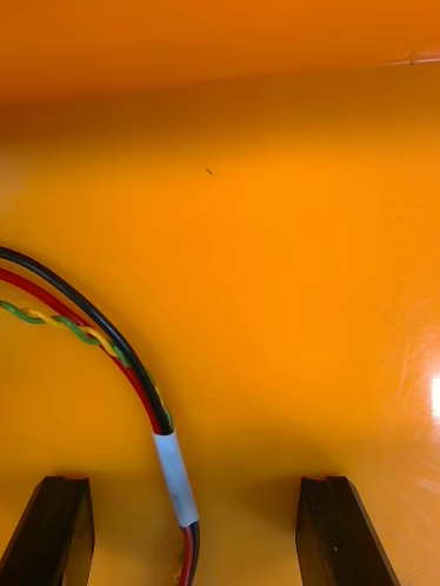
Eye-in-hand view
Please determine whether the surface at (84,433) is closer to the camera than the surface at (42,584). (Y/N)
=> N
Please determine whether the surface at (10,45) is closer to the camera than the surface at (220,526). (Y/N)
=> Y
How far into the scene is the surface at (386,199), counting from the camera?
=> 7.9 centimetres
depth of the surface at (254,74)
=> 7.2 centimetres
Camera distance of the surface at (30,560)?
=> 8.0 centimetres
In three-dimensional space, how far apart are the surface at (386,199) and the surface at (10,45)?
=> 6.7 centimetres
